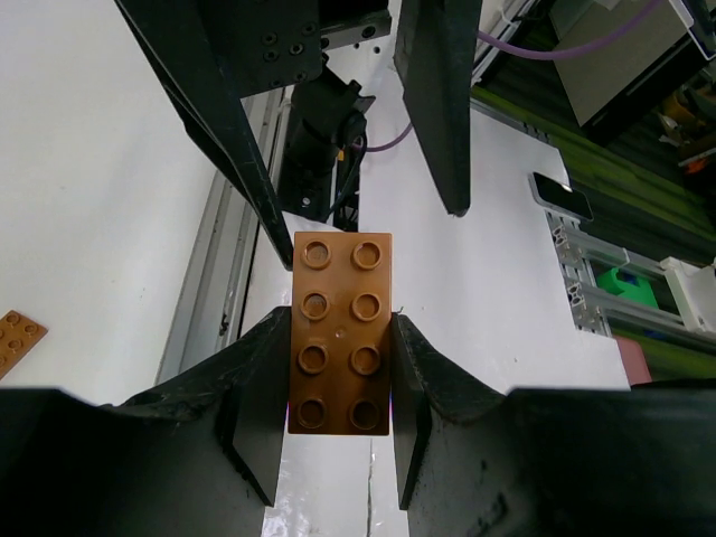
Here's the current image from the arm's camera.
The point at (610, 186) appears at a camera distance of 336.8 centimetres.
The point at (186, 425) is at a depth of 5.6 centimetres.
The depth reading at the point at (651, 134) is 438.6 centimetres.
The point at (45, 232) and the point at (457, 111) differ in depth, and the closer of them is the point at (457, 111).
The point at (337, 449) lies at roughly 43.4 centimetres from the camera.
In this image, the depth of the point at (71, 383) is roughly 36.2 centimetres.
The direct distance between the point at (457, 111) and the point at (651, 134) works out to 532.8 centimetres.
